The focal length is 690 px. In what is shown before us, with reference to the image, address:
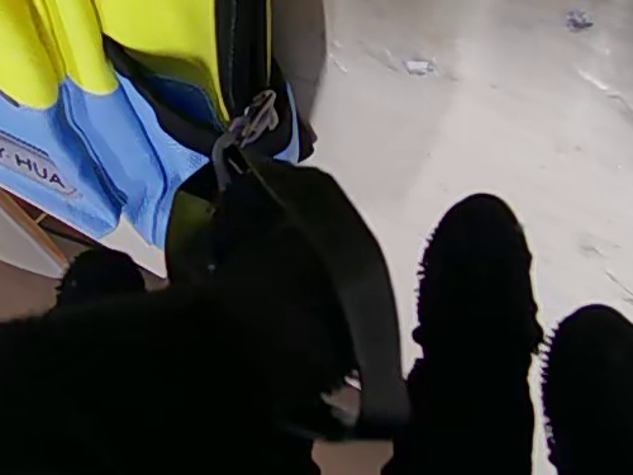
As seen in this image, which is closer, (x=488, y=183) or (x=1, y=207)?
(x=488, y=183)

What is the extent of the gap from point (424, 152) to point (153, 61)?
0.089 m

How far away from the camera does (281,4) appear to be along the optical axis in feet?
0.645

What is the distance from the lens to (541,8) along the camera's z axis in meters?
0.152

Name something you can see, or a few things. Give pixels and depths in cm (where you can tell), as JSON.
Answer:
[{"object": "metal zipper slider", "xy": [252, 119], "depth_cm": 18.6}, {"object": "black pull strap", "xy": [348, 267]}]

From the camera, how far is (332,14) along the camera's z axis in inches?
7.46

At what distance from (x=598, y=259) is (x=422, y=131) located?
6.7 cm

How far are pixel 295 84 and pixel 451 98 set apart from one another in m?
0.057

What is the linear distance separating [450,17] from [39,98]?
0.112 metres

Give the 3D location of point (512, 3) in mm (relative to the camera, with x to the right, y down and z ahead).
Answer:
(43, -53, 156)

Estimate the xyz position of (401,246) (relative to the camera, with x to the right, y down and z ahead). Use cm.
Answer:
(3.4, 0.3, 28.0)

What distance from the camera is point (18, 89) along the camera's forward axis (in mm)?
183

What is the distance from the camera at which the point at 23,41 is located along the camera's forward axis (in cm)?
17.2

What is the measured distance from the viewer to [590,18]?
5.85 inches

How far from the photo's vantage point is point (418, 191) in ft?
0.788

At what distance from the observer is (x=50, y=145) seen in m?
0.230
